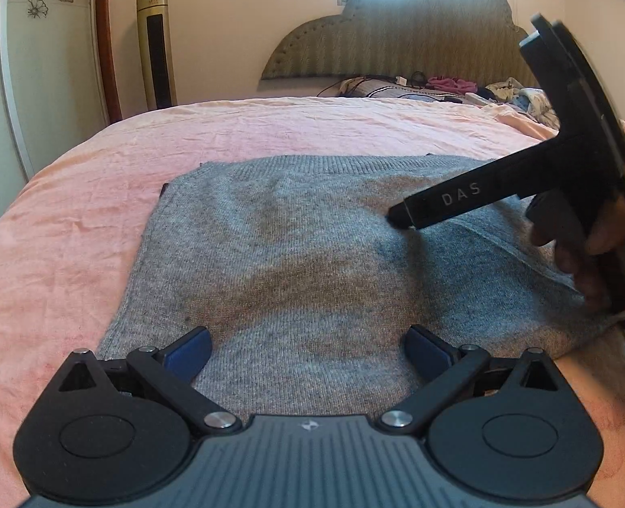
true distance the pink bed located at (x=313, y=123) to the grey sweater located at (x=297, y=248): 0.36 meters.
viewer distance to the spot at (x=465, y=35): 1.21 meters.
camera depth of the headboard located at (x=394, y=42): 1.22 meters.
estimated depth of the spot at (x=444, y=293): 0.16 meters.
